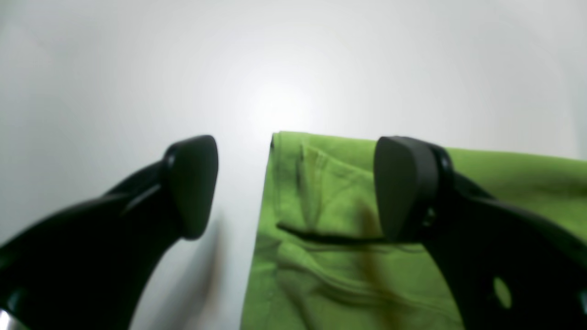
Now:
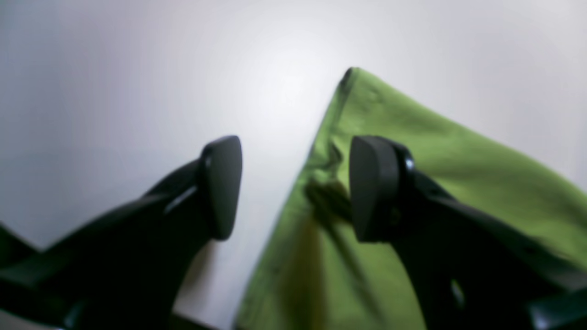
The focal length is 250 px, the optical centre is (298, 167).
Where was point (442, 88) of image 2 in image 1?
[389, 115]
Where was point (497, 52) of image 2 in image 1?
[441, 51]
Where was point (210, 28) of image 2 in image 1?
[126, 138]
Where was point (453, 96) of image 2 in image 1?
[404, 119]
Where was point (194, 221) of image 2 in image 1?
on the gripper
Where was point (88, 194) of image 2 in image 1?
out of view
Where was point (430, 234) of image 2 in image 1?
on the gripper
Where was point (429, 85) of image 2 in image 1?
[374, 116]
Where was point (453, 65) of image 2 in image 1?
[395, 84]
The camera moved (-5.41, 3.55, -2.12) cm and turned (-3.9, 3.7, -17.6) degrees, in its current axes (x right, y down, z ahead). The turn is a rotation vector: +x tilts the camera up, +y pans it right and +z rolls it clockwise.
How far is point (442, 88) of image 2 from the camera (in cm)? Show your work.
In image 1: (389, 115)
Lens distortion: small
With the camera's turn undone = (389, 115) rotated by (3.9, -3.7, 17.6) degrees = (386, 126)
Disparity in x = 386 - 442 = -56 px
Pixels from centre = 386 - 298 = 88 px
Depth = (focal length × move right - pixels from centre × move ahead) / disparity = (250 × (-5.41) - 88 × (-2.12)) / (-56) = (-1352.5 - (-186.56)) / (-56) = -1165.94 / (-56) = 20.8 cm
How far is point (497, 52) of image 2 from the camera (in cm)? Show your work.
In image 1: (441, 51)
Lens distortion: small
With the camera's turn undone = (441, 51) rotated by (3.9, -3.7, 17.6) degrees = (454, 81)
Disparity in x = 454 - 497 = -43 px
Pixels from centre = 454 - 298 = 156 px
Depth = (focal length × move right - pixels from centre × move ahead) / disparity = (250 × (-5.41) - 156 × (-2.12)) / (-43) = (-1352.5 - (-330.72)) / (-43) = -1021.78 / (-43) = 23.8 cm
